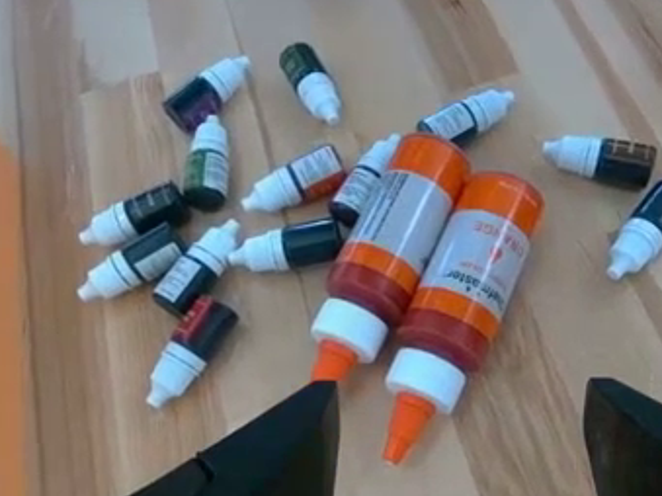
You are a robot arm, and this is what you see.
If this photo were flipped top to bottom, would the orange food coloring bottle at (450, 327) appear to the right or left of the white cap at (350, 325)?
right
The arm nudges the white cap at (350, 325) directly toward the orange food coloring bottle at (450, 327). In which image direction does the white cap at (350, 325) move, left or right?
right
